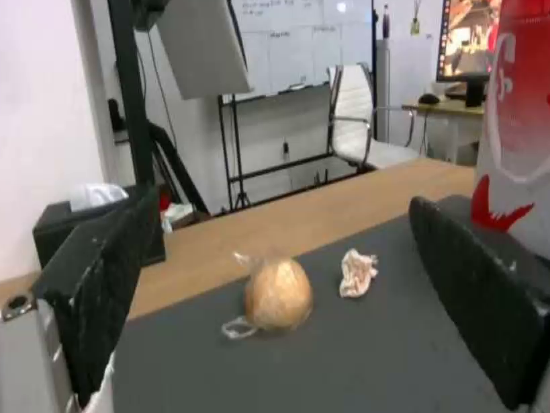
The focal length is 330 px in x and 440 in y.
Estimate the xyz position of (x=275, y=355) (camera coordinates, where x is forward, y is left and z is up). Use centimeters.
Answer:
(38.1, -0.1, -13.0)

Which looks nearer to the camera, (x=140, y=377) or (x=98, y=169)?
(x=140, y=377)

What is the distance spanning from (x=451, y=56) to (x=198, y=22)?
1.209m

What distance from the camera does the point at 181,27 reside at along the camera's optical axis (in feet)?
5.567

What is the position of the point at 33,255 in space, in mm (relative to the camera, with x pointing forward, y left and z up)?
(621, 483, -74)

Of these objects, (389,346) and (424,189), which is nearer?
(389,346)

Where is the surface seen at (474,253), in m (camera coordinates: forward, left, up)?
(0.092, -0.055, -0.010)

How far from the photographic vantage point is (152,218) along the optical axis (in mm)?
118

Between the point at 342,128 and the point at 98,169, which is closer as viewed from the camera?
the point at 98,169

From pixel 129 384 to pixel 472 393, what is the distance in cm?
35.8

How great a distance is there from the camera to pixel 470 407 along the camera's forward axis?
30.9 centimetres

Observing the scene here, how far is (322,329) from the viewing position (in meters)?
0.412

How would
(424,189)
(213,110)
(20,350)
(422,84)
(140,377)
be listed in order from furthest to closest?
1. (422,84)
2. (213,110)
3. (424,189)
4. (140,377)
5. (20,350)

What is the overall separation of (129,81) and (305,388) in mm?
667

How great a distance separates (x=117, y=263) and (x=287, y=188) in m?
3.245

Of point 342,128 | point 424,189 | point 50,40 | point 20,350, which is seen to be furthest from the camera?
point 342,128

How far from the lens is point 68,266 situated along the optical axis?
0.078 meters

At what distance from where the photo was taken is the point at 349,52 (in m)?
3.222

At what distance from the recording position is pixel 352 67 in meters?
2.751

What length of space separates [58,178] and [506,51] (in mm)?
754

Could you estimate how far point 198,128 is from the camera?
9.463ft

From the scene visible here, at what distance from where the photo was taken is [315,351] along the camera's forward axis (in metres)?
0.382
